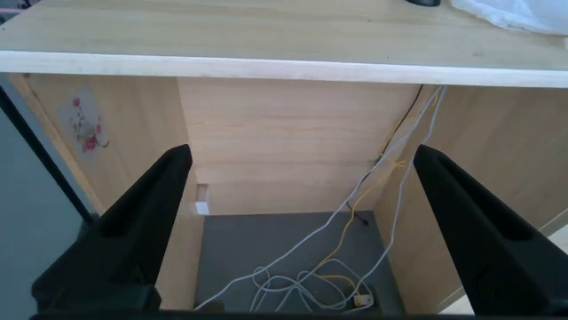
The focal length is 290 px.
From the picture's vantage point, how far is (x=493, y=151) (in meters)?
0.696

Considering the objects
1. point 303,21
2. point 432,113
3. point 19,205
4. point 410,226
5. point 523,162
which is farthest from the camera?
point 19,205

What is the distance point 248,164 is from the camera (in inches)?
41.11

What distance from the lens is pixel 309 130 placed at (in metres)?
0.959

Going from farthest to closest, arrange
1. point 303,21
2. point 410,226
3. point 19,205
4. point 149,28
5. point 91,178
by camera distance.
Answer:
point 19,205 → point 410,226 → point 91,178 → point 303,21 → point 149,28

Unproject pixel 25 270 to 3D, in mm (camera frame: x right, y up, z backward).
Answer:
(-930, -368, -1060)

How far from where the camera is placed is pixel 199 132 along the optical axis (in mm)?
916

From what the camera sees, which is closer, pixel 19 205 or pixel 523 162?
pixel 523 162

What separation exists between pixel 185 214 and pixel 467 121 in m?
0.829

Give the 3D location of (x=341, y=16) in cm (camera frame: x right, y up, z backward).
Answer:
(6.4, 17.4, -34.2)

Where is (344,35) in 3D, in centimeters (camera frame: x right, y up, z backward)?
(6.0, 13.3, -29.9)

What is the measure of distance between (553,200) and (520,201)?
65mm

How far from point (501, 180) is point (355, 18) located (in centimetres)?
56.6

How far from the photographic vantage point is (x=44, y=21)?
26.6 centimetres

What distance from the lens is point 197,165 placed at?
102.6 cm

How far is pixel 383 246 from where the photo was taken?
1.224 m

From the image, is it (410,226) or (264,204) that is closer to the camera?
(410,226)

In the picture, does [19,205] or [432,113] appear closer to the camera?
[432,113]

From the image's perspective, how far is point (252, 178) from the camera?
1.099 m

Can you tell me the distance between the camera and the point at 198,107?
0.850m

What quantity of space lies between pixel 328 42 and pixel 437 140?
728 millimetres

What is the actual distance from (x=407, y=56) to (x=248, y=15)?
171mm

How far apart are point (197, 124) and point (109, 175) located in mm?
504
